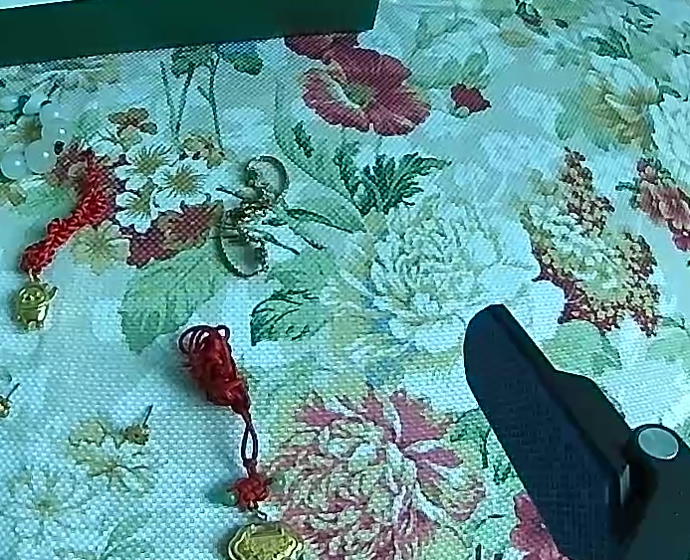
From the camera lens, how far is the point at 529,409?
0.311 ft

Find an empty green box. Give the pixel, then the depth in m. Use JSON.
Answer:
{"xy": [75, 33], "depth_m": 0.252}

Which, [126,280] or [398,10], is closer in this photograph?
[126,280]

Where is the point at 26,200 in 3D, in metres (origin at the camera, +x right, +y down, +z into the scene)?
(-0.128, -0.029, 0.223)

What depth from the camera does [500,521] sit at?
0.198 m

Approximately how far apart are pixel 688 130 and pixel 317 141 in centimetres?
23.1

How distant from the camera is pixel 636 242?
271mm

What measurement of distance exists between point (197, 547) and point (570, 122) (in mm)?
262

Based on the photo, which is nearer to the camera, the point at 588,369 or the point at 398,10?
the point at 588,369

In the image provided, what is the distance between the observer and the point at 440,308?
235 mm

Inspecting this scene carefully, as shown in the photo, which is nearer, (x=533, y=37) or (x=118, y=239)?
(x=118, y=239)

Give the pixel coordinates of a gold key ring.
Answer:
[253,218]

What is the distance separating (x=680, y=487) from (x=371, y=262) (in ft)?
0.583

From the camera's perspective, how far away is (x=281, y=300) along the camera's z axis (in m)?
0.224

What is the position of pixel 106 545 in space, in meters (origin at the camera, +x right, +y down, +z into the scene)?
(-0.068, 0.087, 0.170)

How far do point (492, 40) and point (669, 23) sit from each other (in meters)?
0.175

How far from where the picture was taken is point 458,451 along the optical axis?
208 mm

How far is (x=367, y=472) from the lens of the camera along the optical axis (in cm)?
19.9

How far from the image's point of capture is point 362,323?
8.90 inches
